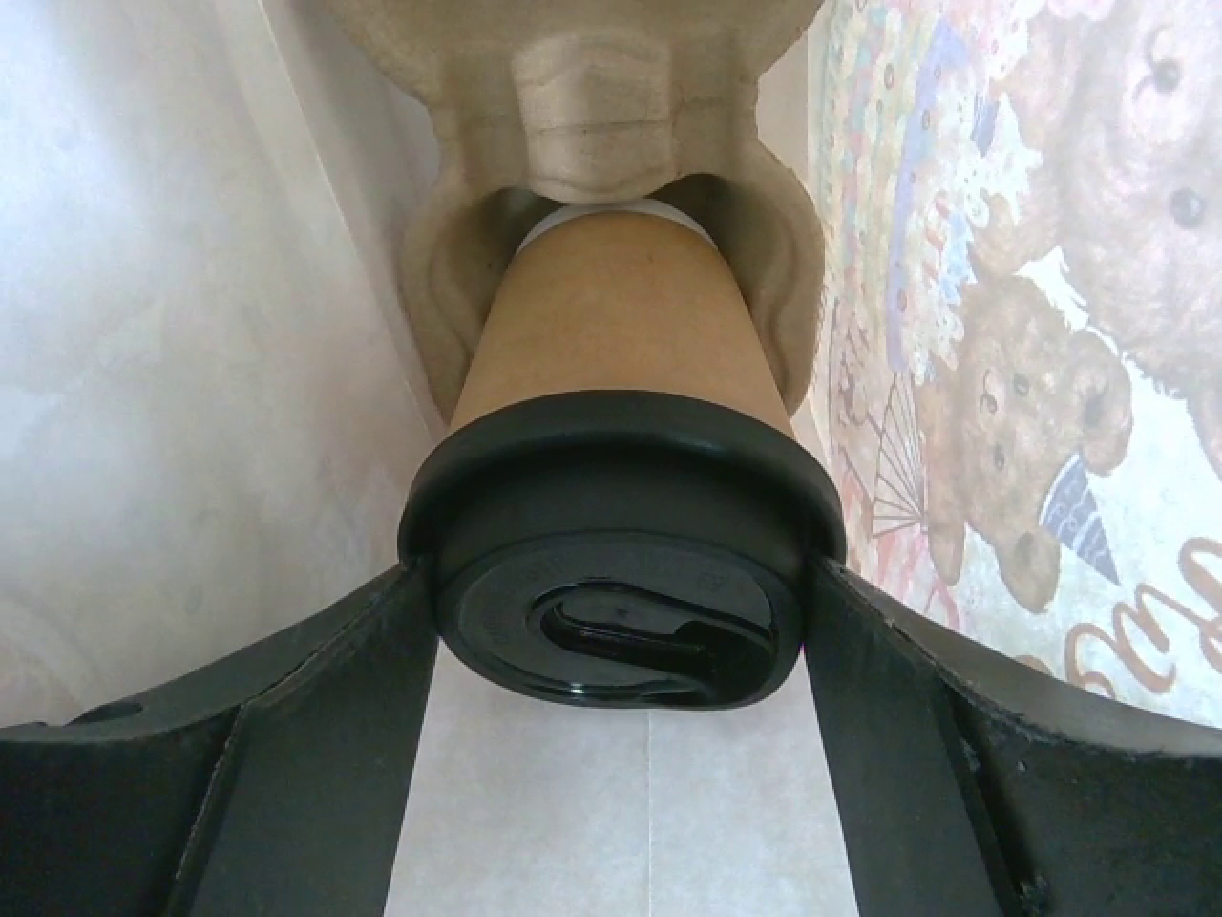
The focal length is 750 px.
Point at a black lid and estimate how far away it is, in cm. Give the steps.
Location: (611, 631)
Opposite edges: (399, 544), (842, 553)
Size in pixels = √((842 − 399)² + (553 − 544)²) = 443 px
Physical size ≈ 8.2 cm
Depth = focal length × physical size / size in pixels = 750 × 8.2 / 443 = 13.9 cm
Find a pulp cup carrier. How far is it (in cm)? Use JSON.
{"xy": [611, 96], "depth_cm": 17.4}
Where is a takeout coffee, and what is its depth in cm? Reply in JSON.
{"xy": [621, 344], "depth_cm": 14.6}
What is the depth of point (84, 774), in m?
0.049
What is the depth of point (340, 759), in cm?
9.1
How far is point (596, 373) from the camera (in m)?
0.139
